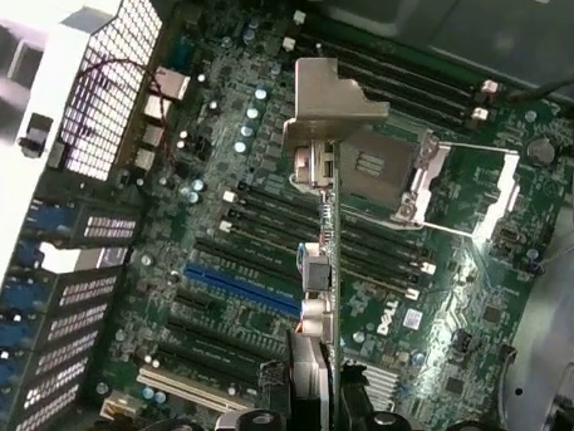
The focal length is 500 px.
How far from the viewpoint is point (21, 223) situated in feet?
0.705

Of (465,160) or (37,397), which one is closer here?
(37,397)

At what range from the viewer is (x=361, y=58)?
0.369 meters

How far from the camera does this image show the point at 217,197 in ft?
1.199

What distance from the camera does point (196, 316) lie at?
36.2 centimetres

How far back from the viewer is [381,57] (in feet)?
1.213

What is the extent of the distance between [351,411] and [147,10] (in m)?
0.269

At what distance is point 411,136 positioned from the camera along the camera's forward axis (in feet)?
1.201

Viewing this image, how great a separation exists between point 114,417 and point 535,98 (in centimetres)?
36.4

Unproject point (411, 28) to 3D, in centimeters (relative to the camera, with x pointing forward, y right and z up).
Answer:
(34.8, 8.6, 13.0)

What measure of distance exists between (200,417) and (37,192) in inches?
8.50

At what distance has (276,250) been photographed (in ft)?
1.188

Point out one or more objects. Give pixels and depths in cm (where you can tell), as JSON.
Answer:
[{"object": "silver bracket", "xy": [330, 106]}, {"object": "square chip socket", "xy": [387, 176], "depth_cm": 36.3}, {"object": "gpu", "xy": [320, 307], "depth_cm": 15.2}]

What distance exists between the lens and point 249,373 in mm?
358

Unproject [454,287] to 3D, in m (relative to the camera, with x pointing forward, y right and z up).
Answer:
(0.360, 0.122, -0.053)

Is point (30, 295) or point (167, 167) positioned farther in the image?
point (167, 167)

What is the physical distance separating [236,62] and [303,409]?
29.3cm

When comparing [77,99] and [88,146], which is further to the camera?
[88,146]
